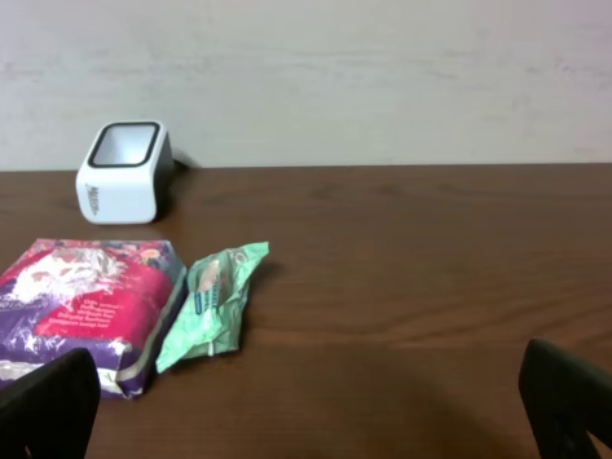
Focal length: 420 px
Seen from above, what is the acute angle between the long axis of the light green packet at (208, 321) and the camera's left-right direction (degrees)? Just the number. 78
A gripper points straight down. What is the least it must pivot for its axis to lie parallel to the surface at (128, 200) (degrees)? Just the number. 1
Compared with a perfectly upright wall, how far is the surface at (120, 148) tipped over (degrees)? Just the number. 67
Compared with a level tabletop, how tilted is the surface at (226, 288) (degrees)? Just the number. 46
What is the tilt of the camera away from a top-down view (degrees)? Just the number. 58
